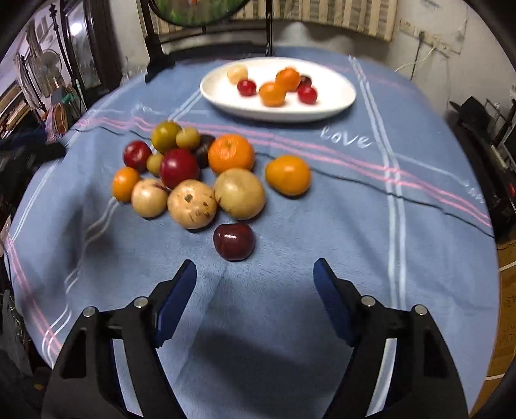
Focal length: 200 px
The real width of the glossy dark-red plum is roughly 32mm.
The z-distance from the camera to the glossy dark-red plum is 146mm.
